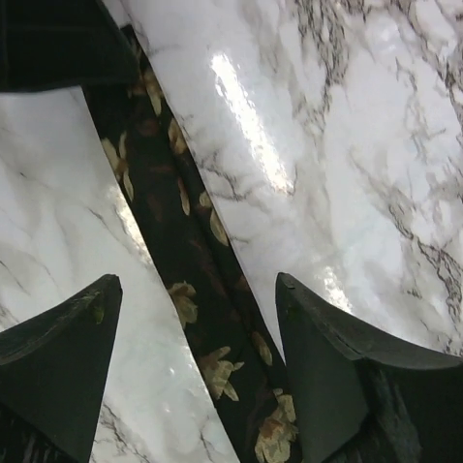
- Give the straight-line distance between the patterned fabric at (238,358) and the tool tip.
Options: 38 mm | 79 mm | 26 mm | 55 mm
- 79 mm
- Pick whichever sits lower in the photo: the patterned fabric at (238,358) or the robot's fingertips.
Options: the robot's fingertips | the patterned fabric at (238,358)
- the patterned fabric at (238,358)
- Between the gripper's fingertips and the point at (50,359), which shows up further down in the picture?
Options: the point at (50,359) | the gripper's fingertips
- the point at (50,359)
